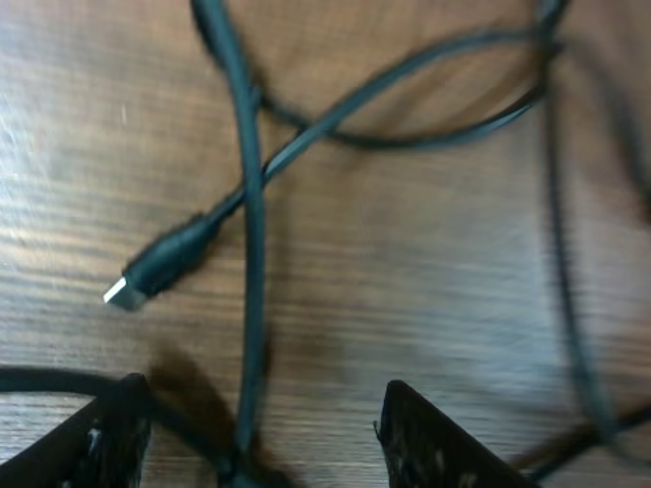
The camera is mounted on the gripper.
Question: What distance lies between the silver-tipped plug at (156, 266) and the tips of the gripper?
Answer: about 3.9 cm

